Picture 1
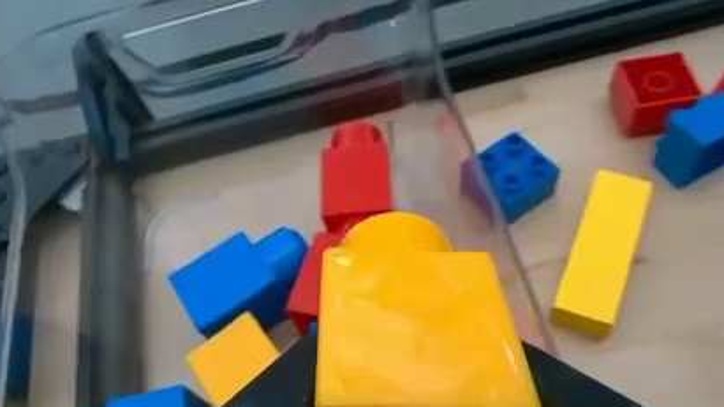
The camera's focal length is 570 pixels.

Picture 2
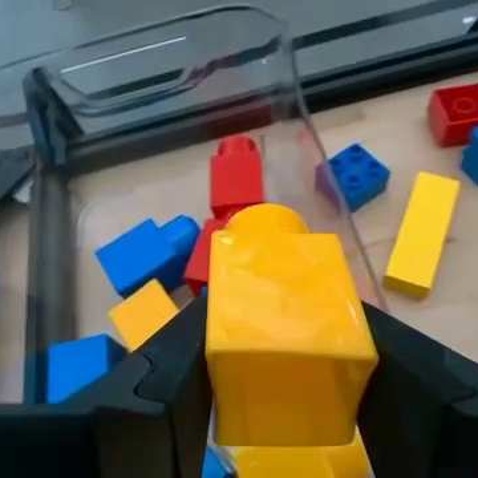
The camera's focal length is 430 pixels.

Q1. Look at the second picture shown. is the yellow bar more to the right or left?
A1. right

